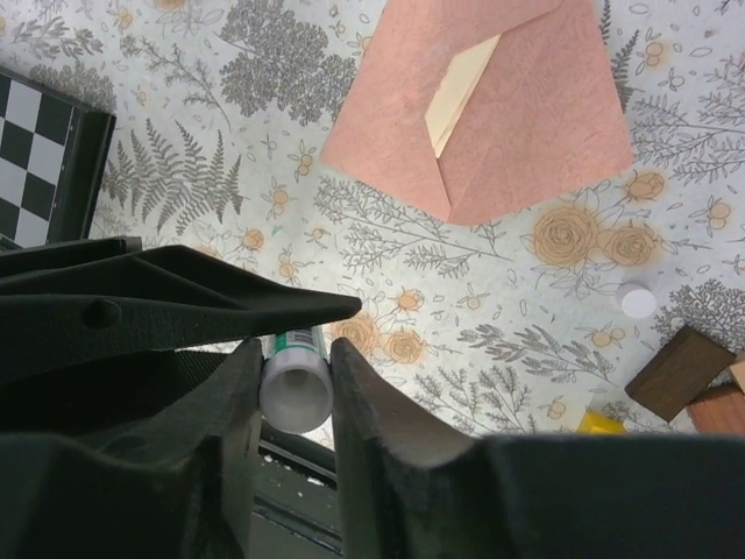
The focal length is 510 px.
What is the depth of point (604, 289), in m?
0.35
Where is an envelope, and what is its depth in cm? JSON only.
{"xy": [539, 139], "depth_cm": 33.4}
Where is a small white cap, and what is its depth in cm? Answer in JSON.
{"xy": [634, 299], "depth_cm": 32.3}
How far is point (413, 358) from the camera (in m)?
0.40
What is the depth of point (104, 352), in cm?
13.6
